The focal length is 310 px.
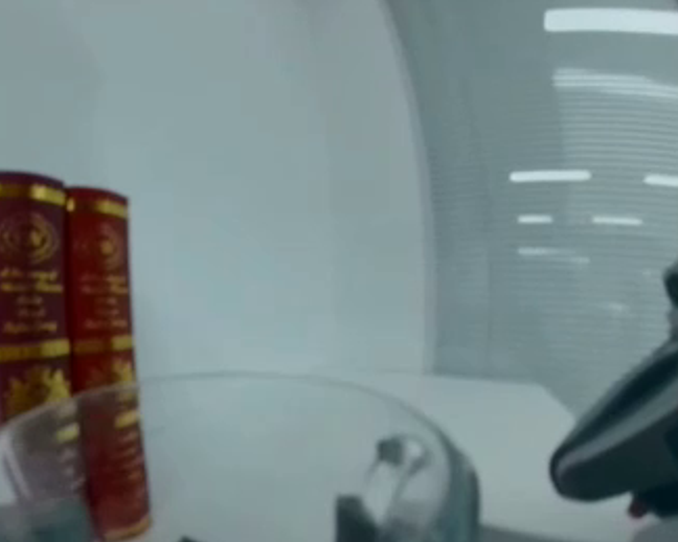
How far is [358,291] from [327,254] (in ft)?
0.50

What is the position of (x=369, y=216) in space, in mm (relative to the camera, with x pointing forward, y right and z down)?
(1015, 93, -163)

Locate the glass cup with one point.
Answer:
(212,524)

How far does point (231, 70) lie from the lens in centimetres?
61.2

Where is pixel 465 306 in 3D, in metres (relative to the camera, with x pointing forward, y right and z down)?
(0.930, 0.356, 0.088)

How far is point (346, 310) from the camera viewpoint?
3.294ft

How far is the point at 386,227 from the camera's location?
1.00m

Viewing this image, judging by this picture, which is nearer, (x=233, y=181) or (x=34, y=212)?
(x=34, y=212)

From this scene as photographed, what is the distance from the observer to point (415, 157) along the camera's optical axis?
99.8 centimetres

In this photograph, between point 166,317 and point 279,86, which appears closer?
point 166,317

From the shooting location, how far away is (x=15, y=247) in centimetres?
11.2

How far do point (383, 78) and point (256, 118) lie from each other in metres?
0.56

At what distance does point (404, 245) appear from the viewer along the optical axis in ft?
3.23

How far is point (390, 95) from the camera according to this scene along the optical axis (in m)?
1.03

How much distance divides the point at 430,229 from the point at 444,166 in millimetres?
188

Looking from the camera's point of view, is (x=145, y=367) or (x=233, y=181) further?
(x=233, y=181)

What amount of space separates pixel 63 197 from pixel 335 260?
89.0 centimetres

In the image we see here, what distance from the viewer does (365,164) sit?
40.64 inches
